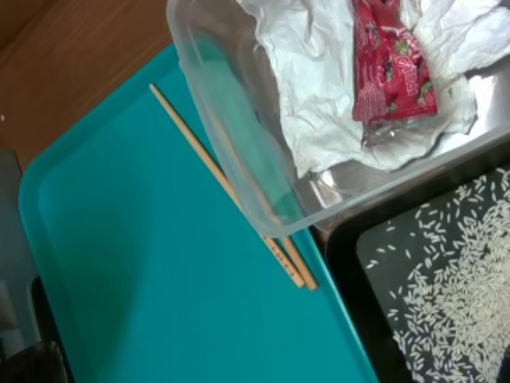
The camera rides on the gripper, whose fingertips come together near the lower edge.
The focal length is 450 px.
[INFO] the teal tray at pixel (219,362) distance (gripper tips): 12.9 in
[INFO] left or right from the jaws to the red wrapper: Right
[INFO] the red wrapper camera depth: 11.4 in
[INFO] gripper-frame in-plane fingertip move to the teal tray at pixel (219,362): Left by 2.1 in, then down by 8.9 in
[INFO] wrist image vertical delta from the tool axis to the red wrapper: Up by 0.9 in
